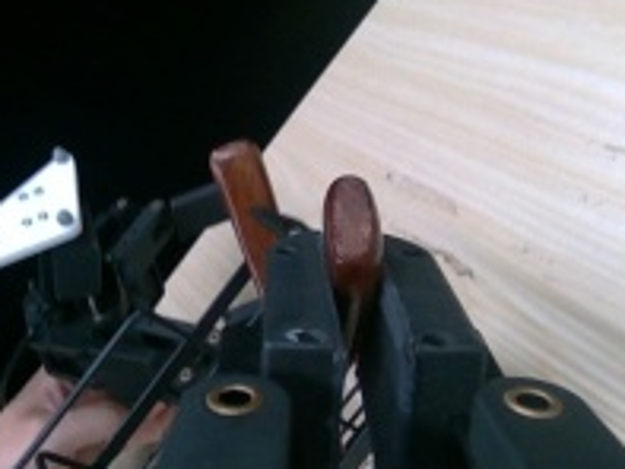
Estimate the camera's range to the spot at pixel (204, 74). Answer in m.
1.039 metres
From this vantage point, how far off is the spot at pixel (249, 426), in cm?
6.6 centimetres
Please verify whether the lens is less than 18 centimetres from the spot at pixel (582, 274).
no
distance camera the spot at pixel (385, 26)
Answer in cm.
46.5 centimetres
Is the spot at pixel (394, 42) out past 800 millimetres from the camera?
no
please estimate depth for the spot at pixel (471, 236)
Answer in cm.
33.7 centimetres
